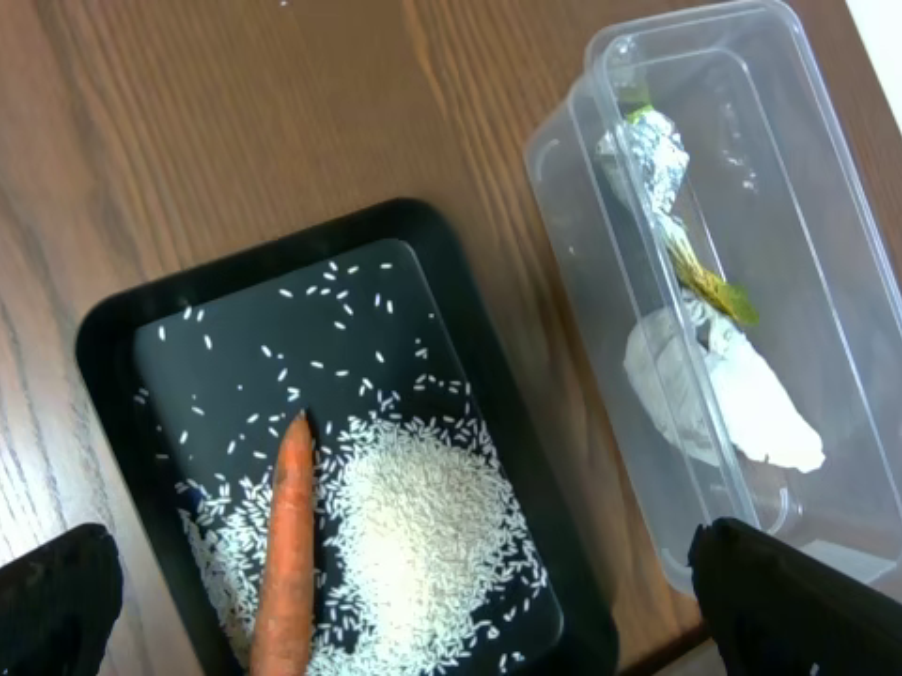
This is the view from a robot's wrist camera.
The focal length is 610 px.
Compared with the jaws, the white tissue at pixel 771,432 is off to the right.
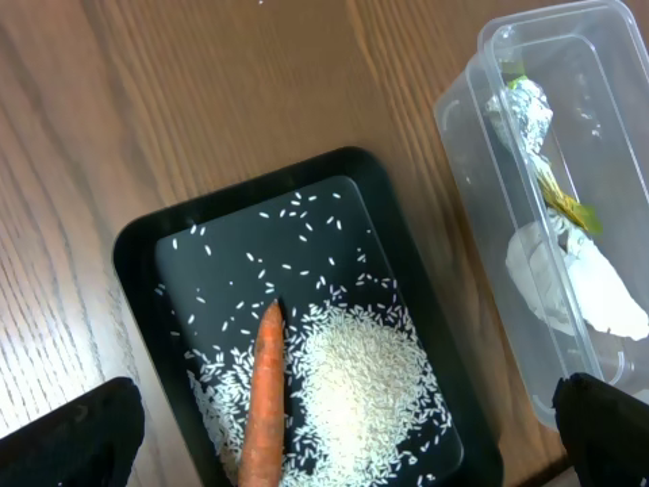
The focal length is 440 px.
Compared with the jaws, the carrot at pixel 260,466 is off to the left.
